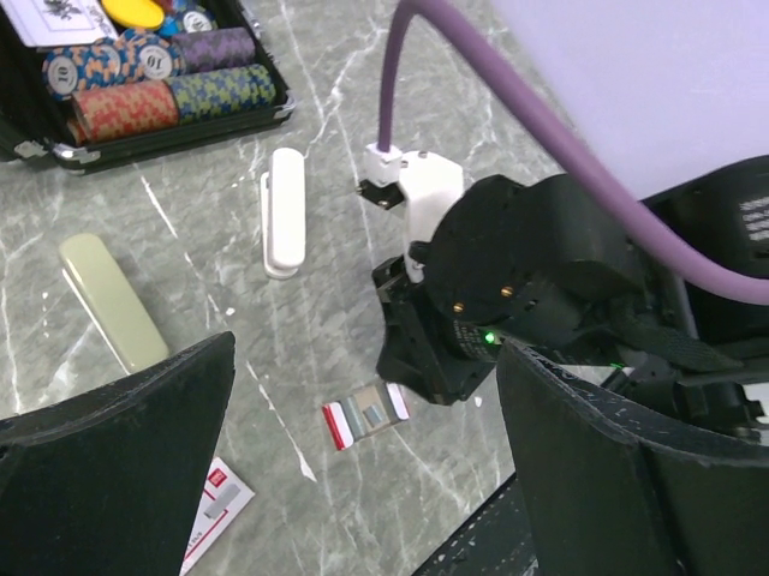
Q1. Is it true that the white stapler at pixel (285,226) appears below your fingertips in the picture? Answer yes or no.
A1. no

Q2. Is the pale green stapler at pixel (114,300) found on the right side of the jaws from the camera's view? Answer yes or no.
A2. no

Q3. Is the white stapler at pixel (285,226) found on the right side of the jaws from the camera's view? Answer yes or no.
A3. no

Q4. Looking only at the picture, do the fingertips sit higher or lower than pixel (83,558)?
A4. higher

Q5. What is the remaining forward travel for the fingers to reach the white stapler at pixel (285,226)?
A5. 20.5cm

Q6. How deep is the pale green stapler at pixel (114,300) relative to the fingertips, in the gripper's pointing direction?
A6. 10.9cm

